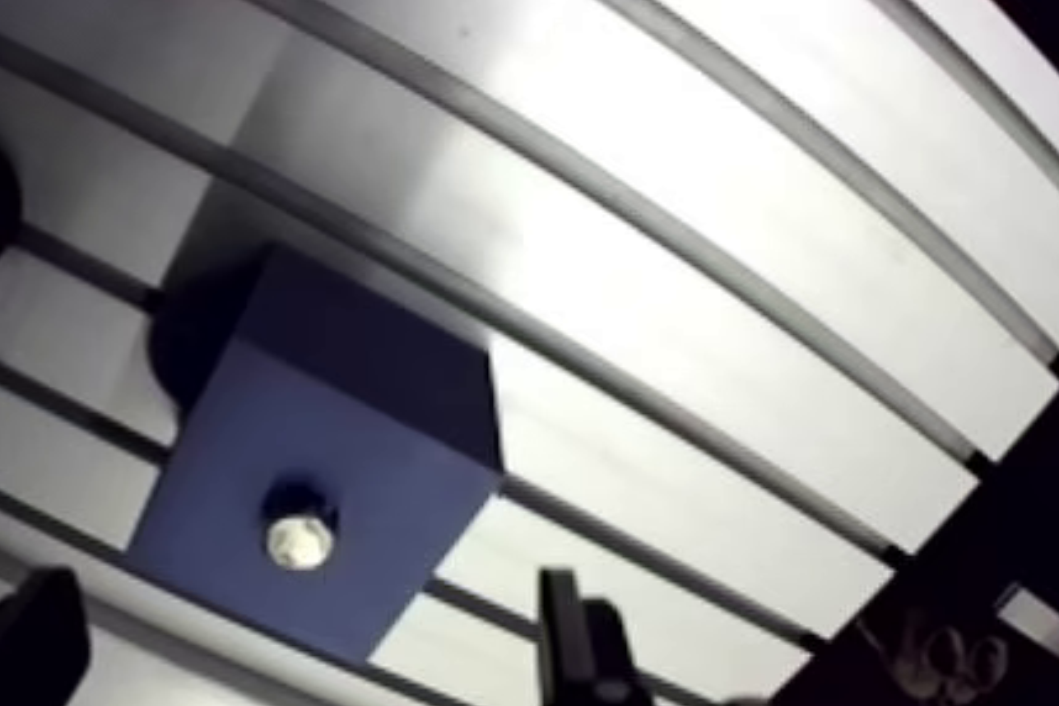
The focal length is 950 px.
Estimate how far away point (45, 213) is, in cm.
25.8
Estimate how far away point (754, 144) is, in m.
0.257
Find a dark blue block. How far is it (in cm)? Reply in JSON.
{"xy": [341, 396], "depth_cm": 22.1}
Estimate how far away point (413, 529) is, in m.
0.241
